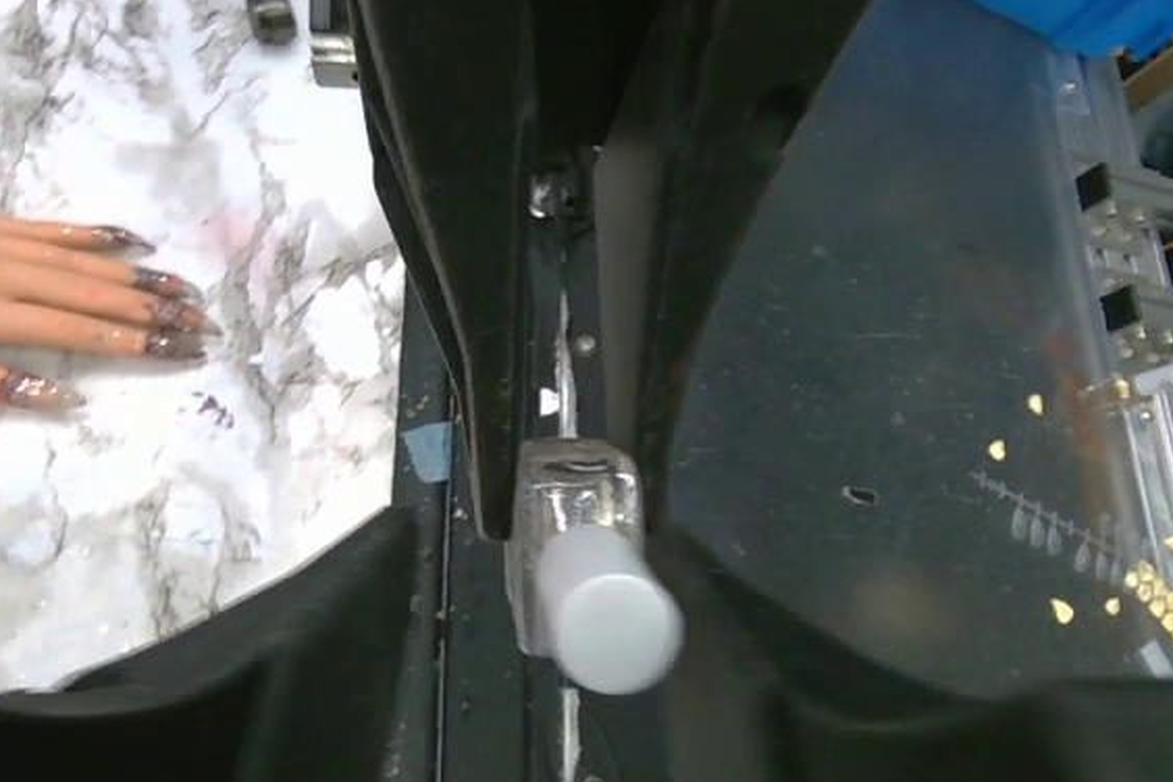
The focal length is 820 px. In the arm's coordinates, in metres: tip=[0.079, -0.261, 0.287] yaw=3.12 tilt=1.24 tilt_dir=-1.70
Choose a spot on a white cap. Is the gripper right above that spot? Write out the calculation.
White cap: at (614, 624)
Spot straight below the gripper: (528, 541)
Error right in the image ~ -0.001 m
Error up in the image ~ -0.021 m
Image right, in the arm's axes = (cos(yaw), sin(yaw)) = (cos(3.12), sin(3.12)) = (-1.000, 0.022)
Image up, in the arm's axes = (-sin(yaw), cos(yaw)) = (-0.022, -1.000)
Move = error right * image right + error up * image up = -0.001 * (-1.000, 0.022) + (-0.021) * (-0.022, -1.000) = (0.001, 0.021) m
Goal = tip + move = (0.079, -0.261) + (0.001, 0.021) = (0.080, -0.240) m
Distance to move = sqrt(0.001**2 + 0.021**2) = 0.021 m
Lined up (within 0.02 m)? 0.021 >= 0.02, so no
